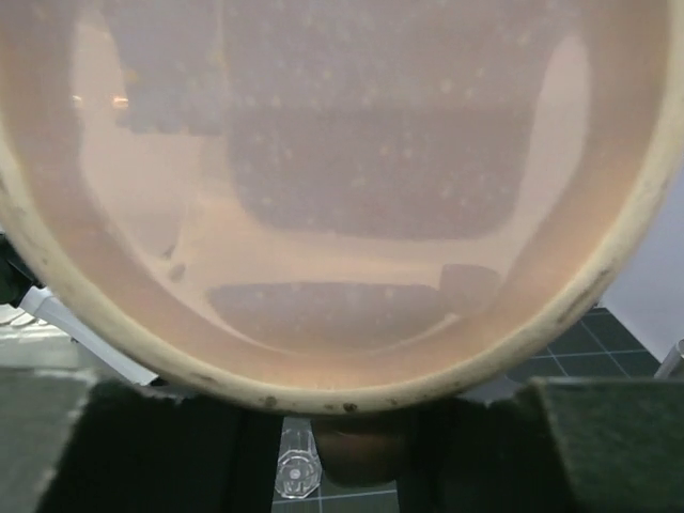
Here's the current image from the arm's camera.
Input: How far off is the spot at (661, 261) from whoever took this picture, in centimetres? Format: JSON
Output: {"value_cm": 74.5}
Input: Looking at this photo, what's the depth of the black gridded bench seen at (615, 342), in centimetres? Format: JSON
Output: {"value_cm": 78.4}
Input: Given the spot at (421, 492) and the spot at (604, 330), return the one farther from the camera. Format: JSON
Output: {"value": "spot at (604, 330)"}
